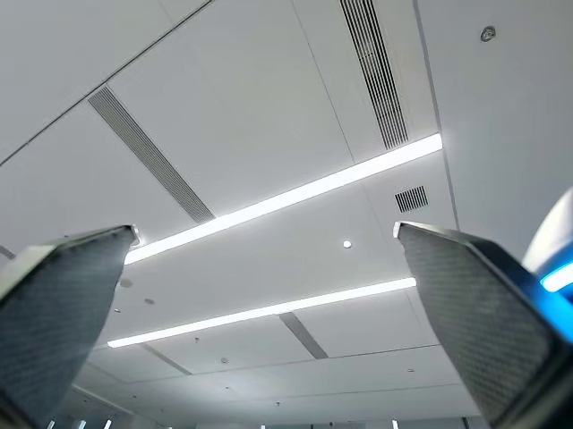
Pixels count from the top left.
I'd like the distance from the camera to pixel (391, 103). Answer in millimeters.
970 mm
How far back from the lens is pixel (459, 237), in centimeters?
7.1 cm
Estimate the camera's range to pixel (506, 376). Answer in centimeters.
5.2 cm
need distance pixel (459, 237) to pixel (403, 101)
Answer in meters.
1.064 m
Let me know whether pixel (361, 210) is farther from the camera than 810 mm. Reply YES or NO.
YES
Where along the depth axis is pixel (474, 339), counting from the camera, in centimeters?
6.1 cm
